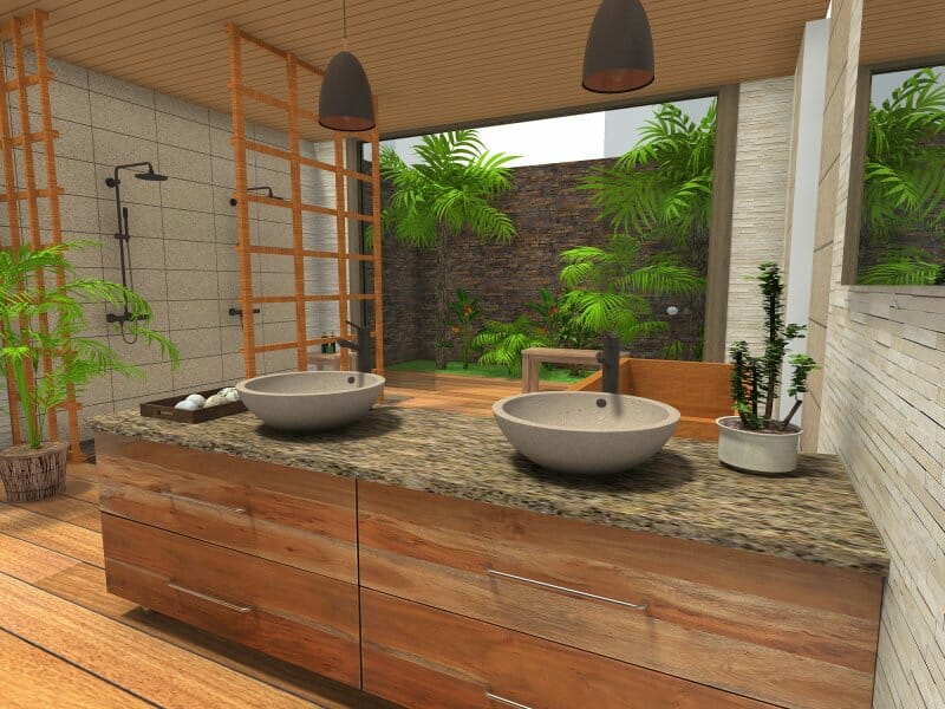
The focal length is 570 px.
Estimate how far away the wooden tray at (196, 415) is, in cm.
176.5
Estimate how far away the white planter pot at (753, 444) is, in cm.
118.6
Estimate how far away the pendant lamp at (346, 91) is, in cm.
193.8
